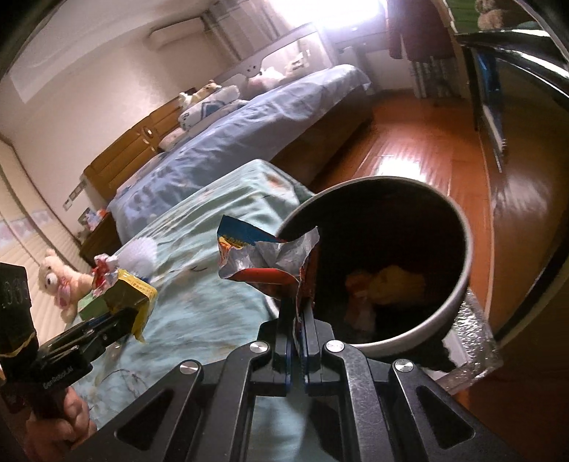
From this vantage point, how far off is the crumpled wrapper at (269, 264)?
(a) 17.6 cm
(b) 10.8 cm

(b) 10.8 cm

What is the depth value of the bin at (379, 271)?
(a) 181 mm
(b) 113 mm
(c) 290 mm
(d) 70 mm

(c) 290 mm

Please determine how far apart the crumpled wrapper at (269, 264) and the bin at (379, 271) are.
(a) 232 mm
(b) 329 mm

(a) 232 mm

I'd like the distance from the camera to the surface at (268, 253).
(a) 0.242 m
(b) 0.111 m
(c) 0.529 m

(b) 0.111 m

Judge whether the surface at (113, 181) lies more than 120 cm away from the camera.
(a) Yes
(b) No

(a) Yes

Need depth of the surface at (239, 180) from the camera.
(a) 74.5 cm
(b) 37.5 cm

(b) 37.5 cm

